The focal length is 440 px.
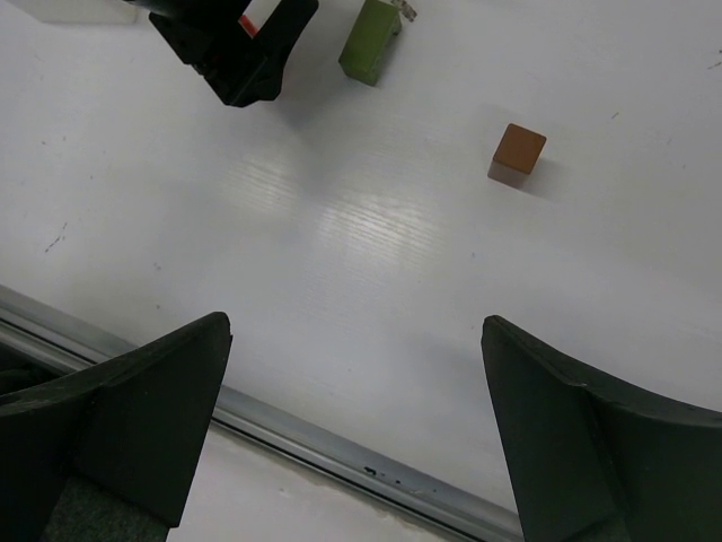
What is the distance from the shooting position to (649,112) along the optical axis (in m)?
0.36

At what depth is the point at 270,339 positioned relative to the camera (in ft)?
1.37

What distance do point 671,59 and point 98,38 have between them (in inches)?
21.23

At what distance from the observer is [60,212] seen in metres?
0.46

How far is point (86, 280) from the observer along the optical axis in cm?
45.6

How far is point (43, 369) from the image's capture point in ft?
1.48

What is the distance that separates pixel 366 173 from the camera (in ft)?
1.31

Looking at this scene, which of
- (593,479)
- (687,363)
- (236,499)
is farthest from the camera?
(236,499)

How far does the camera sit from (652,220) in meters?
0.35

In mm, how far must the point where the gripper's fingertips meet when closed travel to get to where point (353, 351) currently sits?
259

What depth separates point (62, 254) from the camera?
0.46 m

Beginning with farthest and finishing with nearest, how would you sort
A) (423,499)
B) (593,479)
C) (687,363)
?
(423,499) → (687,363) → (593,479)

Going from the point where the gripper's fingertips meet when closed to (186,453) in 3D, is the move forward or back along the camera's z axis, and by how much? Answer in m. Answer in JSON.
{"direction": "back", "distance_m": 0.032}

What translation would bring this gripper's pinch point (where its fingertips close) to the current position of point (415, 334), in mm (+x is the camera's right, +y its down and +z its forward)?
(45, 40, 242)

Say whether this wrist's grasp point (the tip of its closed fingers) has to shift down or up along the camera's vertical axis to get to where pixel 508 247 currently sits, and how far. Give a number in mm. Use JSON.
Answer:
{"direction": "up", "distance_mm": 36}

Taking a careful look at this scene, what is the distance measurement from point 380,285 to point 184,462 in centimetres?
29.0

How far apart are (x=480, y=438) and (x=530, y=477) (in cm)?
29.9

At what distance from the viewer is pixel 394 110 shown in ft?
1.30

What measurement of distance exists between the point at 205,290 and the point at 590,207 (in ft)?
1.17

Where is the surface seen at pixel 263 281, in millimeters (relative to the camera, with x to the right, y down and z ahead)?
(-102, 13, 419)

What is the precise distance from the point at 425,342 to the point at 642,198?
0.702ft

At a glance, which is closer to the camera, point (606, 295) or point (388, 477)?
point (606, 295)

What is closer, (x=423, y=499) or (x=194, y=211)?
(x=423, y=499)

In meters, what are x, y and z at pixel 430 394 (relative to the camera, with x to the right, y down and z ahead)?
(0.052, 0.111, 0.388)

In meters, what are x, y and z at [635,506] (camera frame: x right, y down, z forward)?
(0.039, 0.035, 0.065)

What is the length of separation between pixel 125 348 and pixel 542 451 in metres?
0.45

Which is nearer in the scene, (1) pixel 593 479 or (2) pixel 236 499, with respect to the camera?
(1) pixel 593 479
